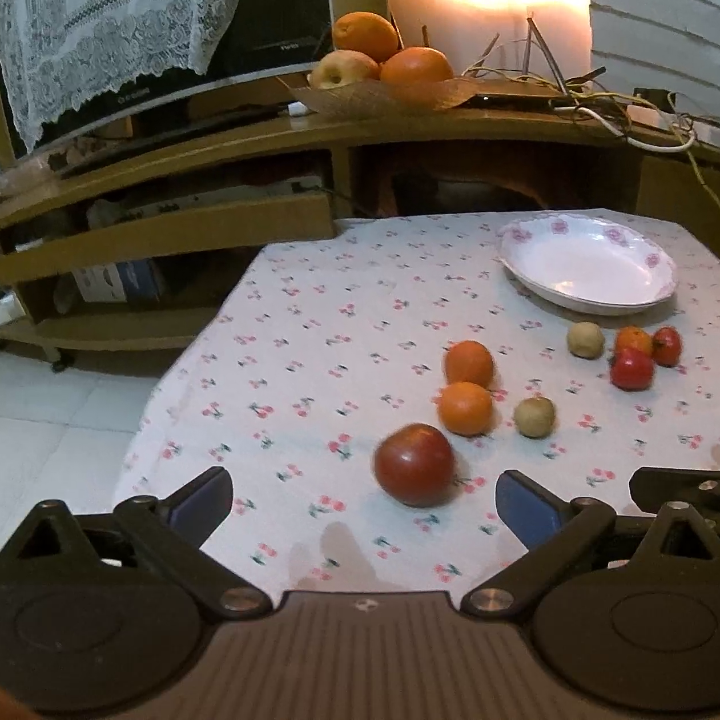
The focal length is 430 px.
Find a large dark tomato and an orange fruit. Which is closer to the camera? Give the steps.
Large dark tomato: at (414, 463), depth ≈ 20.4 cm
Orange fruit: at (465, 404), depth ≈ 24.3 cm
Comparison: 20.4 < 24.3
Closer: large dark tomato
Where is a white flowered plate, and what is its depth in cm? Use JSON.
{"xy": [588, 265], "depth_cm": 38.1}
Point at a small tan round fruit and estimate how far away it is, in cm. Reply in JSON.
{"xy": [534, 414], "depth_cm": 23.9}
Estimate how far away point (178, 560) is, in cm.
6.8
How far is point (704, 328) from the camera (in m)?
0.298
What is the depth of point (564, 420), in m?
0.255
